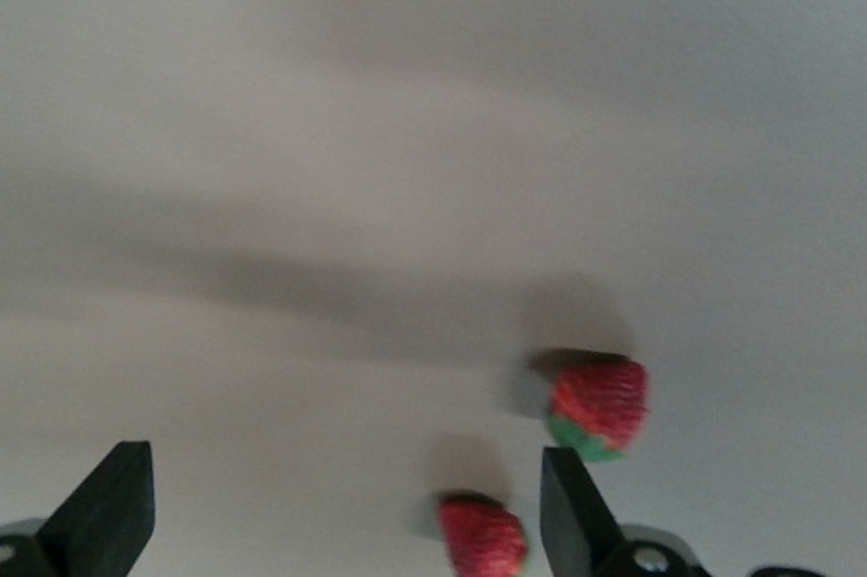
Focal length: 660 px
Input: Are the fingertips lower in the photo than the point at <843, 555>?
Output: no
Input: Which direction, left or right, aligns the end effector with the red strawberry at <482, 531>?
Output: right
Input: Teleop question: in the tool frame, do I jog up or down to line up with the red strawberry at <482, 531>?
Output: down
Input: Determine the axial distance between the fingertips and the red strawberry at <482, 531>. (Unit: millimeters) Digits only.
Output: 83
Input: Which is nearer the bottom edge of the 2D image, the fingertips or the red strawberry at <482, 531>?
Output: the red strawberry at <482, 531>
